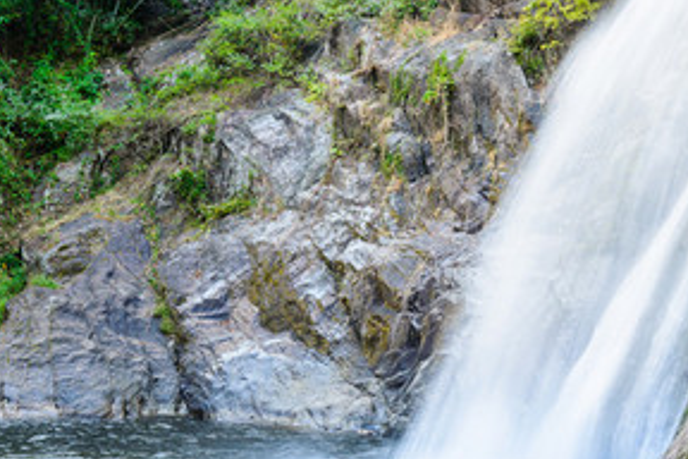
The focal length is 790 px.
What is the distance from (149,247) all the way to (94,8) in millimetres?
8645

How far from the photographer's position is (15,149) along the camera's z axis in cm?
1723

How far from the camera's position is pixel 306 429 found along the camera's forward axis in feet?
36.7

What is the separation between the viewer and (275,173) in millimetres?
14484

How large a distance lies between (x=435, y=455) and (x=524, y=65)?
696 centimetres

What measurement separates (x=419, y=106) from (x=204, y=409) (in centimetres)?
608

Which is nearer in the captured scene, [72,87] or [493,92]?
[493,92]

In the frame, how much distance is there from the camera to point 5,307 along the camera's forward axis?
13.5 metres

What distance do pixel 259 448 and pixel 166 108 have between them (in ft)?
31.2

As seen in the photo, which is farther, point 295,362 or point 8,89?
point 8,89

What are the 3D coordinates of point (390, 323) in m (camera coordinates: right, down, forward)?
(0.71, 1.37, 11.64)

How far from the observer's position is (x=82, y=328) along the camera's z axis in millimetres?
12964

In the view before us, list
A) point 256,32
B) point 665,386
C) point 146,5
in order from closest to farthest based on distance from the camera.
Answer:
point 665,386
point 256,32
point 146,5

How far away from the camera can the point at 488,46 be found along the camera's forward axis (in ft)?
43.8

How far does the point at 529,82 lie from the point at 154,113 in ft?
26.7

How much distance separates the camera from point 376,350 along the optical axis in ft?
38.4

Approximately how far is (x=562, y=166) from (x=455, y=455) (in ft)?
14.2

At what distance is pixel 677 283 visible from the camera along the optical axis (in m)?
7.46

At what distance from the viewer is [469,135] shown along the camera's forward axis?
12.9 meters

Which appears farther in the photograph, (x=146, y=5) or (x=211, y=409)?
(x=146, y=5)

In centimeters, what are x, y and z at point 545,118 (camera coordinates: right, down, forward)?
(315, -173, 1210)

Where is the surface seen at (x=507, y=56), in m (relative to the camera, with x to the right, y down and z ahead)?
(2.75, -2.90, 13.03)

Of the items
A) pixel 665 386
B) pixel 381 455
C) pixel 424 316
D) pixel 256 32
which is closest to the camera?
pixel 665 386
